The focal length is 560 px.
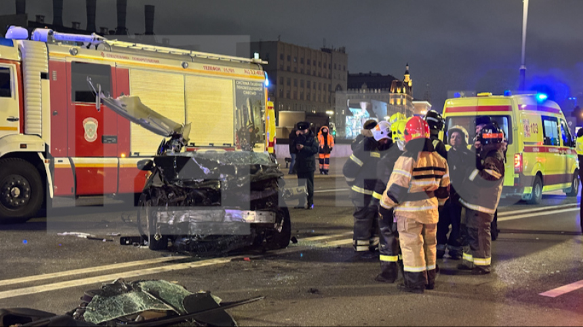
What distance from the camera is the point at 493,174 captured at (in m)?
6.28

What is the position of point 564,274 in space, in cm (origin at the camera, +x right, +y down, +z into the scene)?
(308, 125, 636)

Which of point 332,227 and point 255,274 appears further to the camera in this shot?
point 332,227

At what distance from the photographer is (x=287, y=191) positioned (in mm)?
7977

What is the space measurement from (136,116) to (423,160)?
734cm

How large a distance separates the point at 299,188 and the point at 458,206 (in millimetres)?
2585

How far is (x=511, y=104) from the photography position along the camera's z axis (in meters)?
11.9

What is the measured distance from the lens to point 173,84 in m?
11.8

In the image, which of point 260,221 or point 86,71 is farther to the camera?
point 86,71

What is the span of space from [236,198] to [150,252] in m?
1.43

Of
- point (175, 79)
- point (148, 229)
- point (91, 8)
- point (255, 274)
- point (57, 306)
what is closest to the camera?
point (57, 306)

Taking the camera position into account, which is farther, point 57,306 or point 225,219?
point 225,219

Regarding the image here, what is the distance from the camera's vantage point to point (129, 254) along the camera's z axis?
23.4 feet

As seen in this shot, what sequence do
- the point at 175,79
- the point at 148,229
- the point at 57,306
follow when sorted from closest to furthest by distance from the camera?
1. the point at 57,306
2. the point at 148,229
3. the point at 175,79

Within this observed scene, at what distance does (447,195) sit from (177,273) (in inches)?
118

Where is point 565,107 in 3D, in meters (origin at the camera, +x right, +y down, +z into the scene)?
(8.02, -1.64, 16.50)

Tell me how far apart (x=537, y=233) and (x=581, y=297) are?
3877 millimetres

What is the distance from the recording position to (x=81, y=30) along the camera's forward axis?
5212cm

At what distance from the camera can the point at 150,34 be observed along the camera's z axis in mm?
54688

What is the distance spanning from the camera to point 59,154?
32.8 feet

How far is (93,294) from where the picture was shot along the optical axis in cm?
466

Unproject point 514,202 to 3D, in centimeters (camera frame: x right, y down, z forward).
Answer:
(530, 92, 1343)

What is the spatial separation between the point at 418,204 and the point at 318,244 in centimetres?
274
